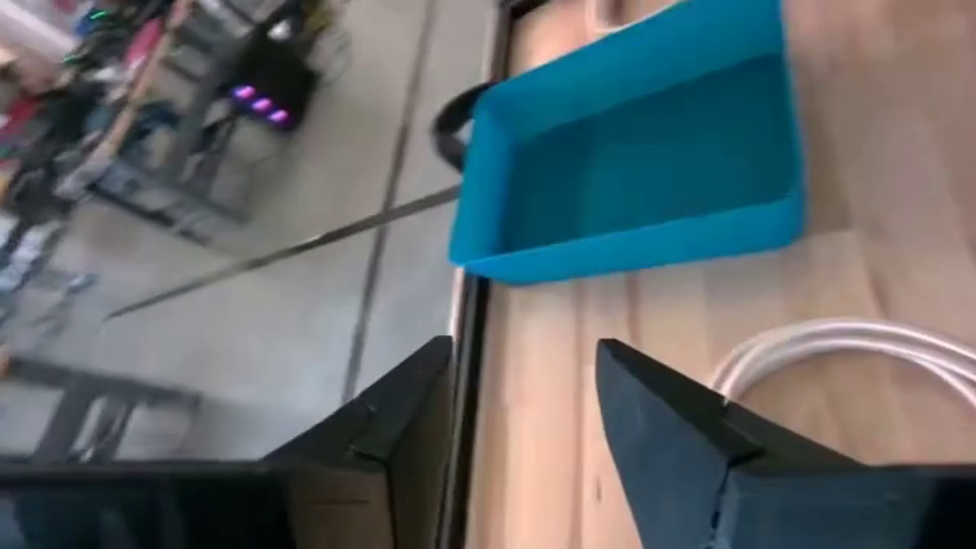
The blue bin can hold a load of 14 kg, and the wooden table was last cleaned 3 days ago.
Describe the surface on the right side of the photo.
It is a light brown wooden tabletop with visible planks.

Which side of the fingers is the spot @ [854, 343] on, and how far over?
19.1 centimetres to the right

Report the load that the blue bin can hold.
14 kg

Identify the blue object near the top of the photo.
It is an open, rectangular blue bin.

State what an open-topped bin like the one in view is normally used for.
It is normally used for holding or sorting items.

